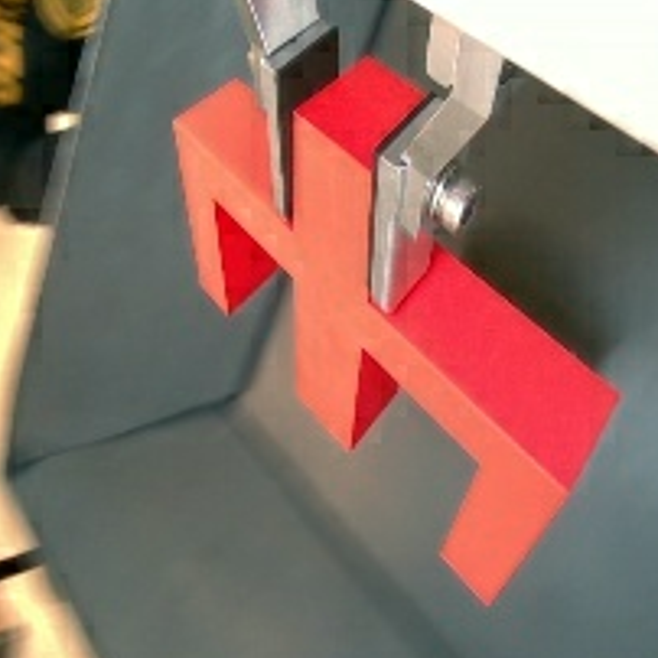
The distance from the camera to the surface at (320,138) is 5.2in.
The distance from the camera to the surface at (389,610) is 17.1in.
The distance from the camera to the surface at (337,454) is 18.5in.
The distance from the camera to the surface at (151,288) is 18.9in.
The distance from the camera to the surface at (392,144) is 4.5in.
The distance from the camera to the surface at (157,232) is 18.4in.
